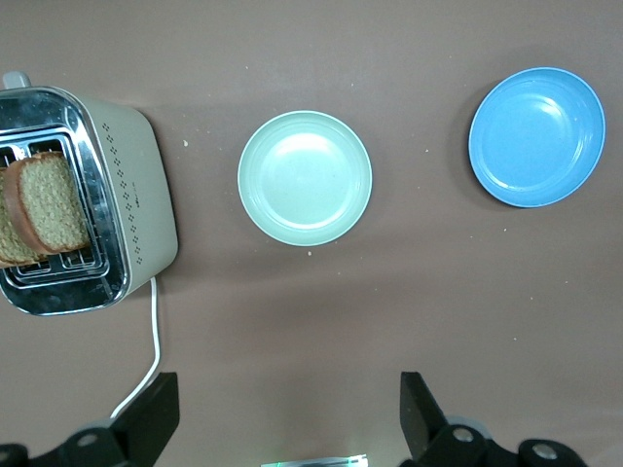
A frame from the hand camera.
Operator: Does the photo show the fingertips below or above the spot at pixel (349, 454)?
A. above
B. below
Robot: A
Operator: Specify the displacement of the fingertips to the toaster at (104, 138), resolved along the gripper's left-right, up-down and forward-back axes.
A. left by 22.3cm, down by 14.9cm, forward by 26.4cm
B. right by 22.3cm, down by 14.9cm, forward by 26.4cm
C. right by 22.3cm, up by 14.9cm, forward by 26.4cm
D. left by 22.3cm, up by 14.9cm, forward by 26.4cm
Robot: D
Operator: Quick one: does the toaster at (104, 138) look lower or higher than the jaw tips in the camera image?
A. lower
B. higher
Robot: B
